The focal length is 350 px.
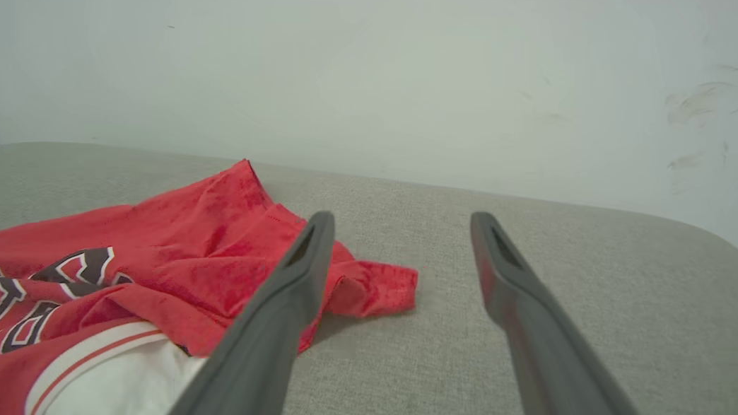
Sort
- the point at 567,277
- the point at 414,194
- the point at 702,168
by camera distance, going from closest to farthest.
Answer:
1. the point at 567,277
2. the point at 414,194
3. the point at 702,168

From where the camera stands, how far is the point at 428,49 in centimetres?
51.0

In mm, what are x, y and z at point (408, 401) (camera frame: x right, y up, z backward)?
(23, -112, -197)

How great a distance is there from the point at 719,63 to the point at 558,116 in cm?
21.7

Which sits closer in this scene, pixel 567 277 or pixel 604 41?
pixel 567 277

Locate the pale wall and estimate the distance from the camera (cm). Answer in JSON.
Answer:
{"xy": [442, 56], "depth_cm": 50.9}

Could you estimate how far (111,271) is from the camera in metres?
0.24

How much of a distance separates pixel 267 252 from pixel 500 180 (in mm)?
433

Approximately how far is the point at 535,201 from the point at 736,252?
213 millimetres

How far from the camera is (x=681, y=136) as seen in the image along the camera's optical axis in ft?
1.52

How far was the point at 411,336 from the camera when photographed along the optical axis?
0.23 meters

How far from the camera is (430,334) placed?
23.4cm

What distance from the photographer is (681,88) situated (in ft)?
1.43

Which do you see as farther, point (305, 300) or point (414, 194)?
point (414, 194)

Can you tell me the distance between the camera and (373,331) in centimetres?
23.6

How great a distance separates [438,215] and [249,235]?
0.19 metres

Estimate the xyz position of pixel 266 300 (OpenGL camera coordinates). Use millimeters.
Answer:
(-22, -21, -78)

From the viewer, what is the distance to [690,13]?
393 mm
